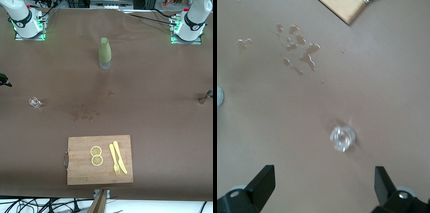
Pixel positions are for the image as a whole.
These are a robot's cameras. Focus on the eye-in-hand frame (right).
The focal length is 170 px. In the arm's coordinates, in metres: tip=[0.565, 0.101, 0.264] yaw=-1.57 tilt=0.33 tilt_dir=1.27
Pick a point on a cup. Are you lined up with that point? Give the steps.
Cup: pixel (342, 137)
Spot straight below the gripper: (366, 129)
Error right in the image ≈ -0.060 m
Error up in the image ≈ -0.021 m
Image right, in the arm's axes = (cos(yaw), sin(yaw)) = (cos(-1.57), sin(-1.57)) = (0.001, -1.000)
Image up, in the arm's axes = (-sin(yaw), cos(yaw)) = (1.000, 0.001)
Move = error right · image right + error up · image up = -0.060 · (0.001, -1.000) + (-0.021) · (1.000, 0.001) = (-0.021, 0.060) m
New position = tip + move = (0.565, 0.101) + (-0.021, 0.060) = (0.544, 0.161) m
Length of the move = √((-0.021)² + 0.060²) = 0.064 m
Lined up (within 0.02 m)? 0.064 ≥ 0.02, so no
